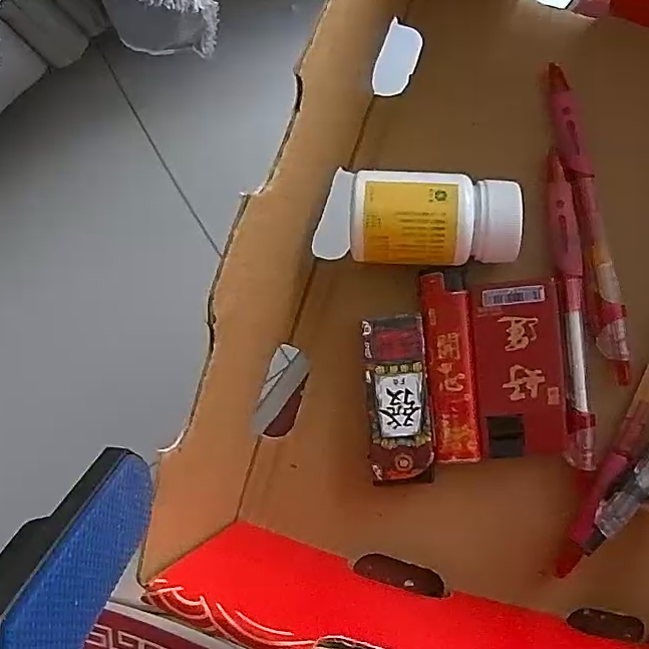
distance from camera to the cardboard box seen at column 264, row 529 (centimetres)? Format: JSON
Answer: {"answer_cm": 23.1}
the small white bottle seen at column 442, row 221 how wide
Give it in centimetres. Format: JSON
Answer: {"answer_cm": 3.3}
Can you estimate how long the small white bottle seen at column 442, row 221 is (centimetres)? Format: JSON
Answer: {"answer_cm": 6.0}
Find the depth of the small white bottle seen at column 442, row 221. Give it in centimetres. Format: JSON
Answer: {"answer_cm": 21.3}
